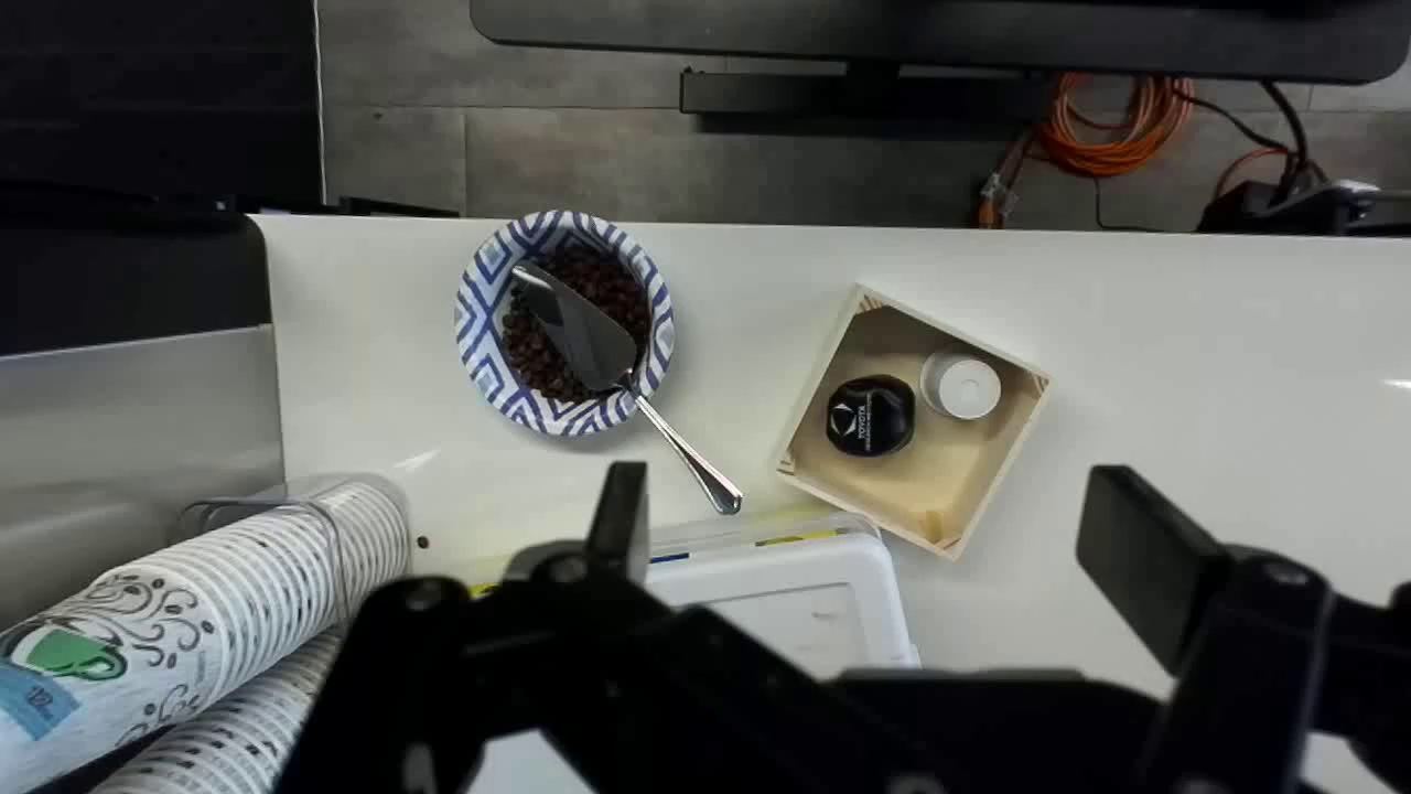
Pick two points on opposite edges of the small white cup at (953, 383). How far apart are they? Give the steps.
Physical span ≈ 5.0 cm
Opposite edges: (921, 383), (1000, 383)
Apparent span = 1000 - 921 = 79 px
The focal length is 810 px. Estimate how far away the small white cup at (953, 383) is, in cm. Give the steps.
Distance = focal length · physical span / apparent span = 810 · 5.0 / 79 = 51.3 cm
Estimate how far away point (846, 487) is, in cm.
55.6
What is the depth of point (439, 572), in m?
0.63
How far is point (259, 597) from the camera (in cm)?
45.7
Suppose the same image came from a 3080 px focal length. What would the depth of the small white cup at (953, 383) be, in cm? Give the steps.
Distance = focal length · physical span / apparent span = 3080 · 5.0 / 79 = 194.9 cm
